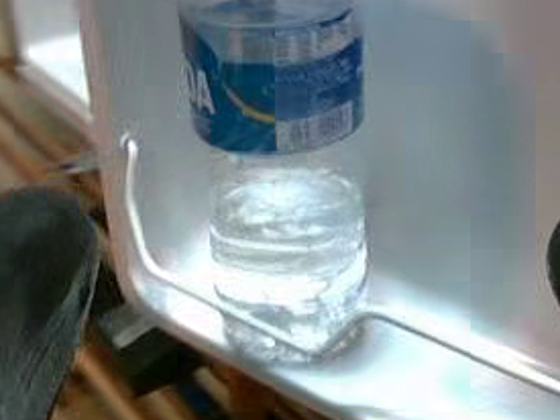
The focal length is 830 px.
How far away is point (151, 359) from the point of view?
687mm

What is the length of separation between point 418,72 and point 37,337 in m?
0.223

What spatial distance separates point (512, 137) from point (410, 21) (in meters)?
0.052

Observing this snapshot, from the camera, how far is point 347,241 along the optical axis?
30.2 cm

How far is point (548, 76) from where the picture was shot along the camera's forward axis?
0.257m

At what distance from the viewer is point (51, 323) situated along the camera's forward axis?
0.286ft

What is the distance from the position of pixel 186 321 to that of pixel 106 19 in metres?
0.127

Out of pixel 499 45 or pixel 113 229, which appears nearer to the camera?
pixel 499 45

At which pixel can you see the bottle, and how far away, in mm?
(275, 84), 255 mm

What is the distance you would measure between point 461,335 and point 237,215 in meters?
0.098

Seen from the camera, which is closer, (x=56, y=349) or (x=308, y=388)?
(x=56, y=349)

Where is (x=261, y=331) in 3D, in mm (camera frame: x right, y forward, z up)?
(-7, 314, -45)

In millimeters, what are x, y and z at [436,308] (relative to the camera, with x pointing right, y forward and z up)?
(60, 321, -38)

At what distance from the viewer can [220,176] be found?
287 mm

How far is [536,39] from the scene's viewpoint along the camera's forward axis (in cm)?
25.4

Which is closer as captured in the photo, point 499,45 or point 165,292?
point 499,45

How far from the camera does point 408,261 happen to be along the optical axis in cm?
32.4

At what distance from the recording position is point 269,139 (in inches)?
10.49
